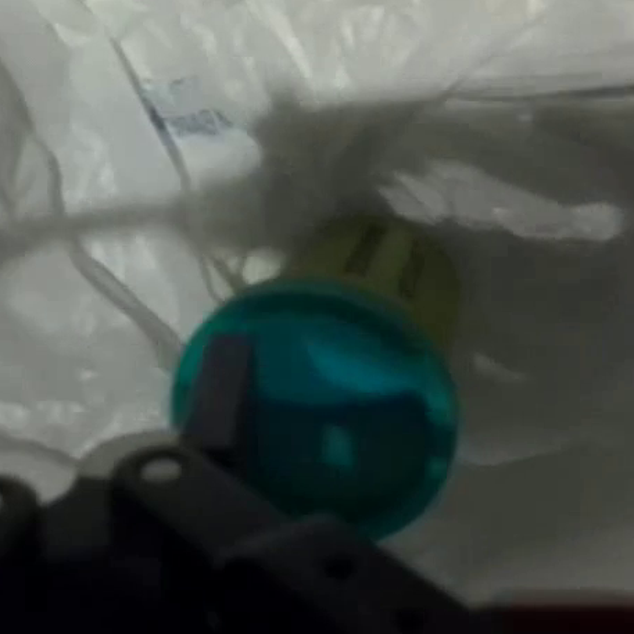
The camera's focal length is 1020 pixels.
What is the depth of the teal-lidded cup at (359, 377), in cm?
17.4
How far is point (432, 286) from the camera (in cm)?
20.0
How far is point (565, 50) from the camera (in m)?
0.195
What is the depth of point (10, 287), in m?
0.209
